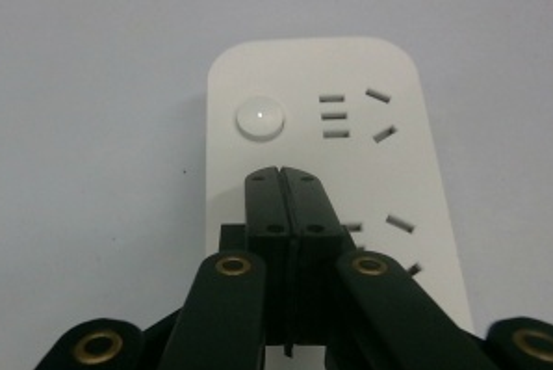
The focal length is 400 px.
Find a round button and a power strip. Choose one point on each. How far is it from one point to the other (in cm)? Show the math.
Round button: pixel (260, 114), depth ~ 12.6 cm
Power strip: pixel (318, 106), depth ~ 12.8 cm
Gap in the image plane ~ 1.9 cm
Depth gap = 12.8 - 12.6 = 0.2 cm
Distance = sqrt(gap in the image plane**2 + depth gap**2) = sqrt(1.9**2 + 0.2**2) = 1.9 cm
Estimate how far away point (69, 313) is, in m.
0.138
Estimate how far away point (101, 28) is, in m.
0.186
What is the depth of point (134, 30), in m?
0.185
